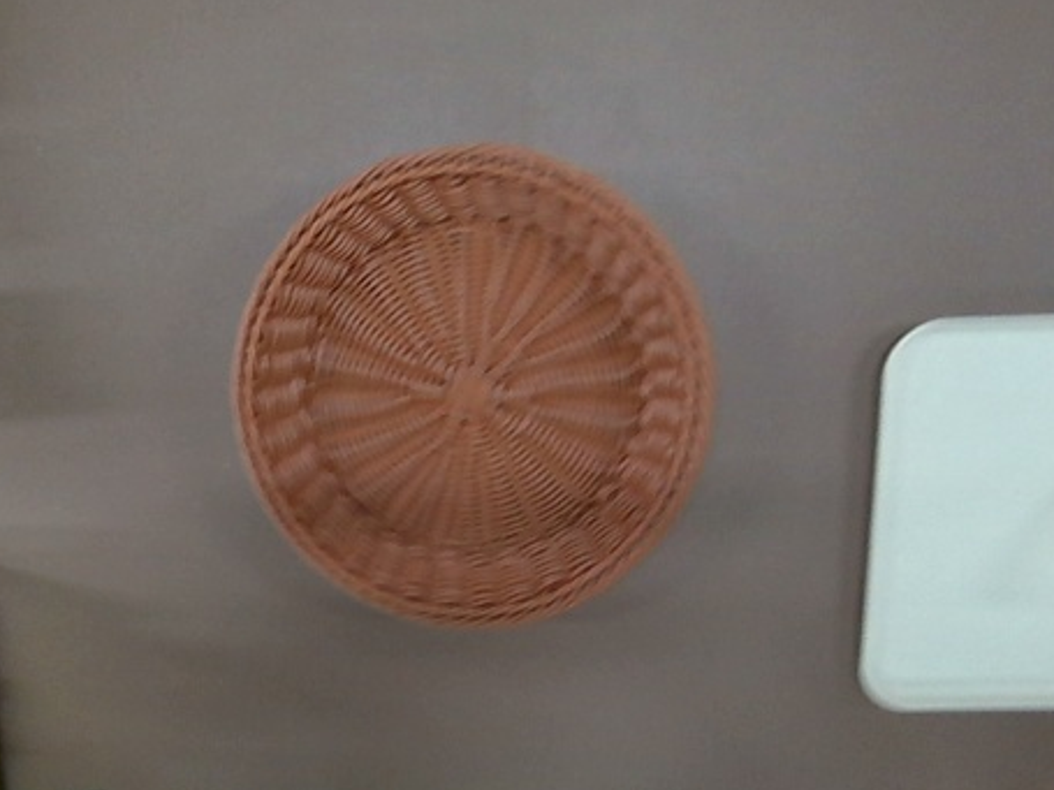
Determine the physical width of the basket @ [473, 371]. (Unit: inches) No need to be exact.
11 in
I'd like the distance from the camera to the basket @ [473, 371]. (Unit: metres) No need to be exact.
0.59 m
